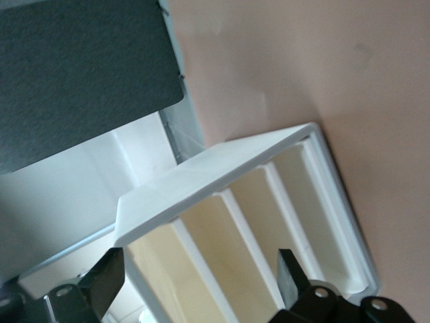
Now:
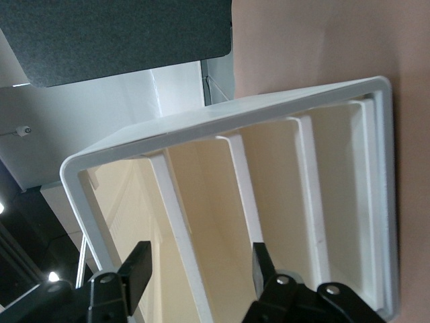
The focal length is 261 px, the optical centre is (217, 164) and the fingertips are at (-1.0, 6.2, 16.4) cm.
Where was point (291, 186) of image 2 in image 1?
[273, 212]
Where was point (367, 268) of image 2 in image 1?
[347, 258]
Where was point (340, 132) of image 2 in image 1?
[296, 163]
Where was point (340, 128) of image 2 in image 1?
[295, 161]
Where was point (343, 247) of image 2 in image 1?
[326, 247]
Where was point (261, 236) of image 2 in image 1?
[263, 256]
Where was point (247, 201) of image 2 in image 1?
[246, 234]
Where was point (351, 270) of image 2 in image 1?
[336, 263]
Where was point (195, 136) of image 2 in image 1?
[198, 199]
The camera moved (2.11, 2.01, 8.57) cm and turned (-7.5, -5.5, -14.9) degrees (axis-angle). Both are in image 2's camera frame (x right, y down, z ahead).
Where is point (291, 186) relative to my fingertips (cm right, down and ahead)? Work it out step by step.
In image 1: (273, 212)
Lens distortion: small
Corrected for the turn = (273, 212) rotated by (7.5, 5.5, 14.9) degrees = (288, 194)
Shift in y = 194 - 186 = 8 px, too small to triangulate
Depth: about 28.8 cm
Right of the camera = (x - centre x) * depth / focal length = (291 - 217) * 28.8 / 261 = 8.2 cm
Down from the camera = (y - centre y) * depth / focal length = (186 - 164) * 28.8 / 261 = 2.4 cm
From the fingertips = (right, down, depth) - fingertips = (8.2, 2.4, 28.8) - (-1.0, 6.2, 16.4) = (9.2, -3.8, 12.4) cm
Between the fingers? no
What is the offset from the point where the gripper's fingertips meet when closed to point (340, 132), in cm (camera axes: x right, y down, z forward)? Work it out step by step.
In image 1: (296, 163)
Lens distortion: small
Corrected for the turn = (296, 163) rotated by (7.5, 5.5, 14.9) degrees = (326, 153)
Shift in y = 153 - 132 = 21 px
Pixels from centre = 153 - 164 = -11 px
Depth = (focal length * move down - pixels from centre * move ahead) / shift = (261 * 2.01 - (-11) * 8.57) / 21 = (524.61 - (-94.27)) / 21 = 618.88 / 21 = 29.5 cm
Right of the camera = (x - centre x) * depth / focal length = (340 - 217) * 29.5 / 261 = 13.9 cm
Down from the camera = (y - centre y) * depth / focal length = (132 - 164) * 29.5 / 261 = -3.6 cm
From the fingertips = (right, down, depth) - fingertips = (13.9, -3.6, 29.5) - (-1.0, 6.2, 16.4) = (14.9, -9.8, 13.1) cm
Between the fingers? no
